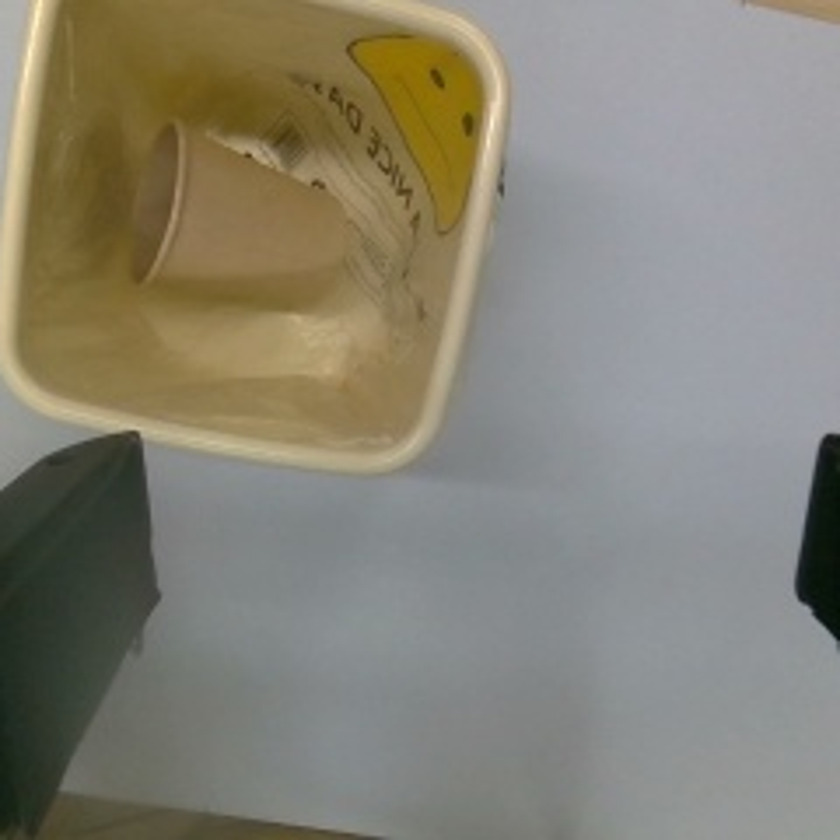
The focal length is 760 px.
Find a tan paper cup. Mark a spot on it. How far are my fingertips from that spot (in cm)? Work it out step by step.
Where the fingertips would meet: pixel (465, 463), depth ≈ 11.2 cm
Tan paper cup: pixel (239, 229), depth ≈ 35.2 cm
Ahead = object depth − fingertip depth = 35.2 − 11.2 = 24.0 cm
Right of the fingertips ≈ -8.5 cm
Down from the fingertips ≈ -9.5 cm
Distance = √(ahead² + right² + down²) = √(24.0² + (-8.5)² + (-9.5)²) = 27.2 cm
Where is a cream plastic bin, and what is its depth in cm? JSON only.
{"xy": [351, 92], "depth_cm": 33.7}
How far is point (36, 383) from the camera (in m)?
0.260
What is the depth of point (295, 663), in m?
0.431
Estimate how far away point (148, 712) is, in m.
0.432
